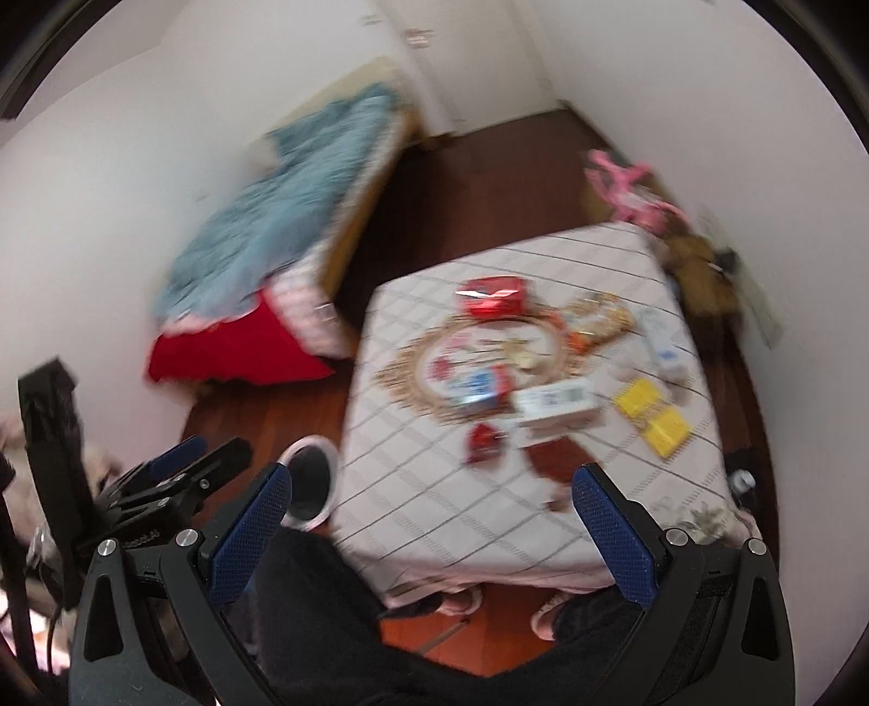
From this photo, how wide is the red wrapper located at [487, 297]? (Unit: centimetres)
Just about 7 centimetres.

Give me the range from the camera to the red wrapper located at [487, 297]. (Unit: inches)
20 inches.

